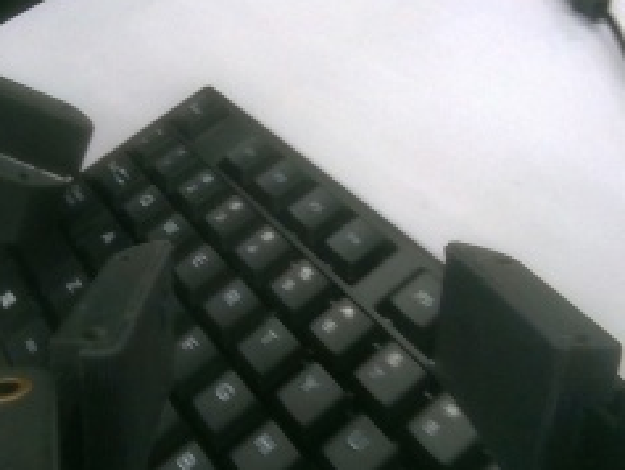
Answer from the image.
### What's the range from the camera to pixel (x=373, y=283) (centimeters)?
17.0

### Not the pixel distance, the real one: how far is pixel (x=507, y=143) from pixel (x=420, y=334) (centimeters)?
10.0

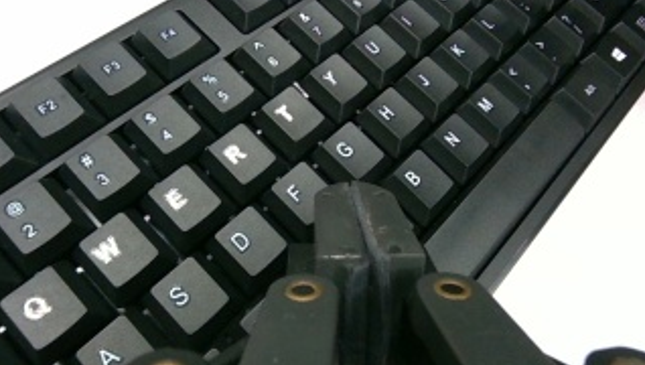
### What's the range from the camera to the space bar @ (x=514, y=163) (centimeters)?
13.4

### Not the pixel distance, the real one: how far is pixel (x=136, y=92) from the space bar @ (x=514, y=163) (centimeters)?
11.0

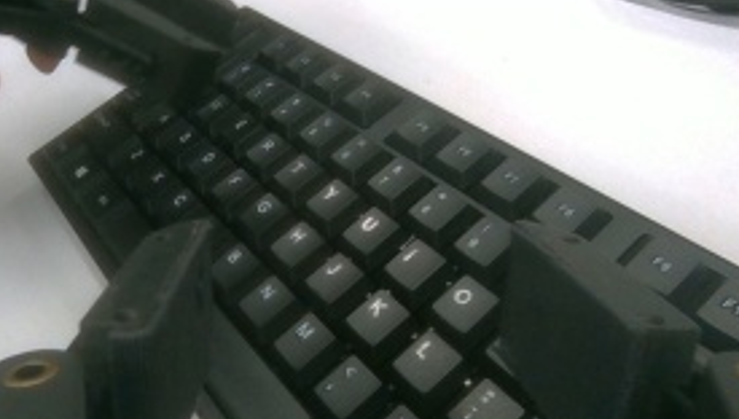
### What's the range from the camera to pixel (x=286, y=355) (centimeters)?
15.8

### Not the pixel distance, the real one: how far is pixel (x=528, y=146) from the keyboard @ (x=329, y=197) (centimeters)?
7.9

